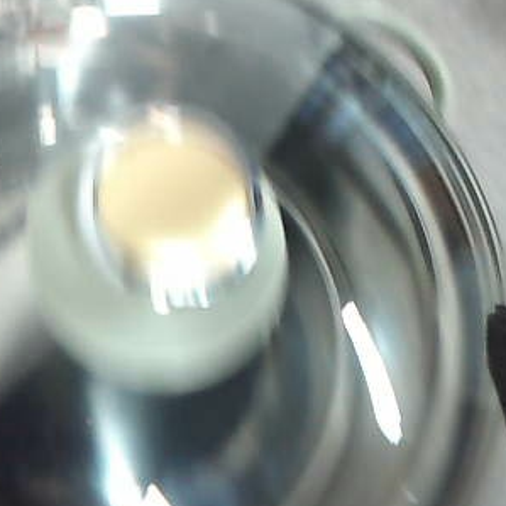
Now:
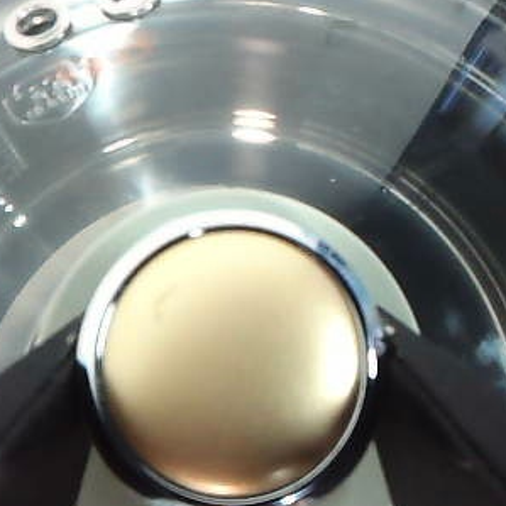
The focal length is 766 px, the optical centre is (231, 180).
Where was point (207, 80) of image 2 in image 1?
[125, 64]
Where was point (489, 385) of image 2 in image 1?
on the gripper
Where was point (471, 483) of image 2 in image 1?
on the gripper
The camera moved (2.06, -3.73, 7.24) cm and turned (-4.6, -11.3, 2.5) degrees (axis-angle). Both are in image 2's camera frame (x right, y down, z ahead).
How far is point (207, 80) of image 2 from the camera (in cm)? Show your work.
In image 1: (125, 64)
Lens distortion: small
Corrected for the turn = (125, 64) rotated by (4.6, 11.3, -2.5) degrees = (270, 3)
Parallax in y = 3 - 80 = -77 px
Pixels from centre = 3 - 180 = -177 px
Depth = (focal length * move down - pixels from centre * move ahead) / parallax = (766 * (-3.73) - (-177) * 7.24) / (-77) = (-2857.18 - (-1281.48)) / (-77) = -1575.7 / (-77) = 20.5 cm
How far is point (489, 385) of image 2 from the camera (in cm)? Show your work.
In image 1: it moves with the camera, so can't triangulate
Estimated depth ~ 10.1 cm
